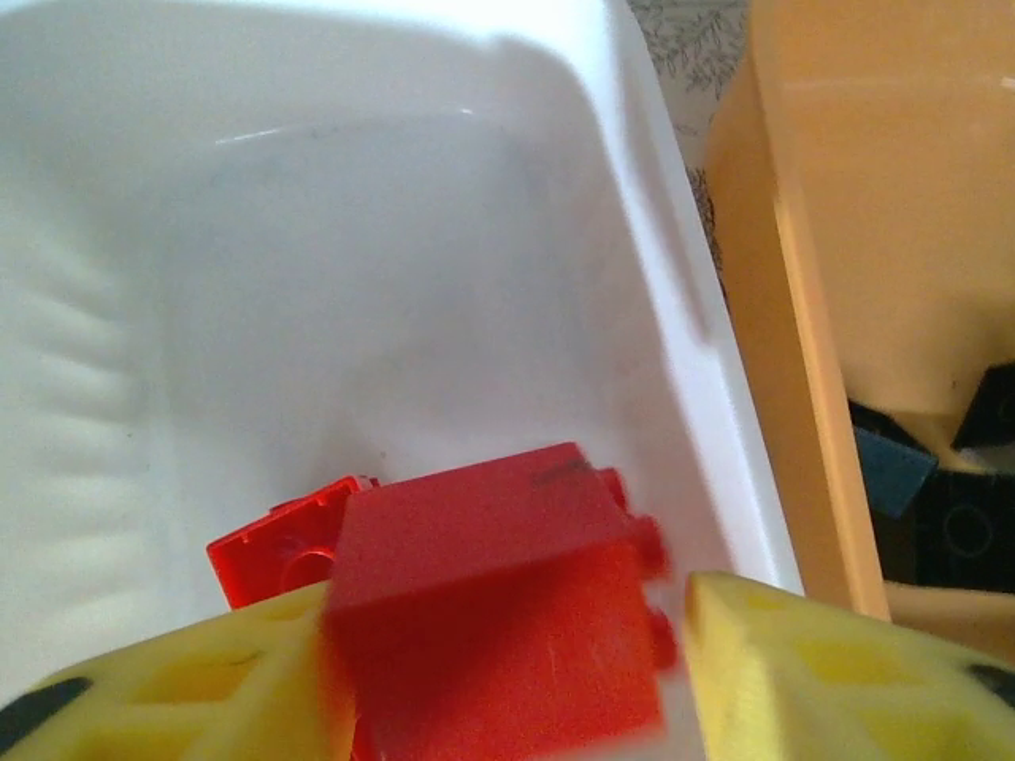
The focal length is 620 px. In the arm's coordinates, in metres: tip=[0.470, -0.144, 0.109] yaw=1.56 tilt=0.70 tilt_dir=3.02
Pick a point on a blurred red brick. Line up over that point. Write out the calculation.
Blurred red brick: pixel (492, 617)
Where the gripper would land: (524, 607)
Error right in the image ≈ -0.005 m
Error up in the image ≈ 0.000 m
Image right, in the arm's axes = (cos(yaw), sin(yaw)) = (cos(1.56), sin(1.56)) = (0.011, 1.000)
Image up, in the arm's axes = (-sin(yaw), cos(yaw)) = (-1.000, 0.011)
Move = error right · image right + error up · image up = -0.005 · (0.011, 1.000) + 0.000 · (-1.000, 0.011) = (0.000, -0.005) m
New position = tip + move = (0.470, -0.144) + (0.000, -0.005) = (0.470, -0.149) m
Length of the move = √(0.000² + (-0.005)²) = 0.005 m
Already lined up (within 0.02 m)? 0.005 < 0.02, so yes
